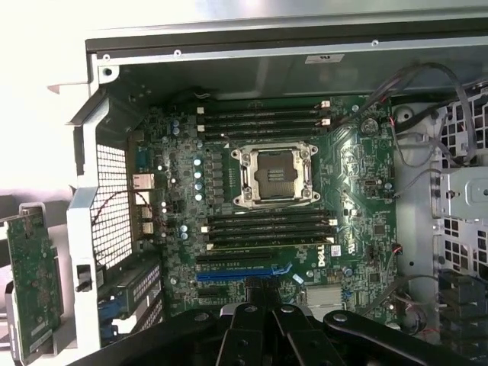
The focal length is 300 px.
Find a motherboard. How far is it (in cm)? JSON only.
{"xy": [252, 188], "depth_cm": 35.6}
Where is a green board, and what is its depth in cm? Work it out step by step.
Pixel: (38, 312)
Endpoints: (29, 214), (36, 350)
Size in the image = sqrt((36 - 29)**2 + (350 - 214)**2) = 136 px
Physical size ~ 14.9 cm
Depth = focal length * physical size / size in the image = 300 * 14.9 / 136 = 32.9 cm
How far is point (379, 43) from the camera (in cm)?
21.1
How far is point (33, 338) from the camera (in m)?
0.320
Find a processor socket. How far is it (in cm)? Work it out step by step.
Pixel: (275, 169)
Endpoints: (241, 177), (311, 173)
Size in the image = sqrt((311 - 241)**2 + (177 - 173)**2) = 70 px
Physical size ~ 8.3 cm
Depth = focal length * physical size / size in the image = 300 * 8.3 / 70 = 35.6 cm
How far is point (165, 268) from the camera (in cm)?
36.3
